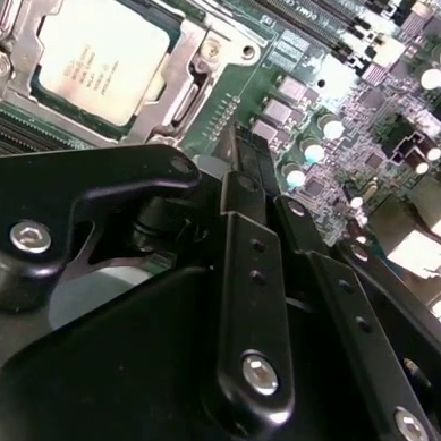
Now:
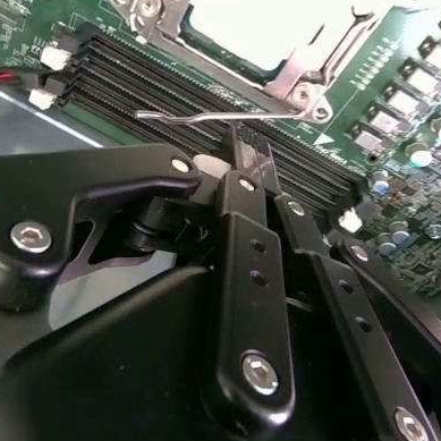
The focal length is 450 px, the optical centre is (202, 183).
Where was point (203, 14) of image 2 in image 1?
[51, 73]
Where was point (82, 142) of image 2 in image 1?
out of view
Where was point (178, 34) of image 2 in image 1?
[30, 93]
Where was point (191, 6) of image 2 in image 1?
[38, 66]
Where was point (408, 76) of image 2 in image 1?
[252, 127]
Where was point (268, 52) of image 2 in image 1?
[117, 109]
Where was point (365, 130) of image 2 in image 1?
hidden
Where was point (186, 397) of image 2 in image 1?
on the gripper
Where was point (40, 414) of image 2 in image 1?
on the gripper
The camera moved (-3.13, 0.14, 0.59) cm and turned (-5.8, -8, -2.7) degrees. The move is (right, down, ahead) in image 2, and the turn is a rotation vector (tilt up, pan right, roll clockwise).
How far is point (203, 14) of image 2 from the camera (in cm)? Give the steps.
Match in image 1: (51, 73)
Lens distortion: small
With the camera's turn undone = (51, 73) rotated by (5.8, 8, 2.7) degrees = (121, 23)
Parallax in x = 121 - 203 = -82 px
Pixels from centre = 121 - 202 = -81 px
Depth = (focal length * move right - pixels from centre * move ahead) / parallax = (450 * (-3.13) - (-81) * 0.59) / (-82) = (-1408.5 - (-47.79)) / (-82) = -1360.71 / (-82) = 16.6 cm
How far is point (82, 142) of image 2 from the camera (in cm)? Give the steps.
Match in image 1: out of view, so can't triangulate
Depth ≈ 20.7 cm
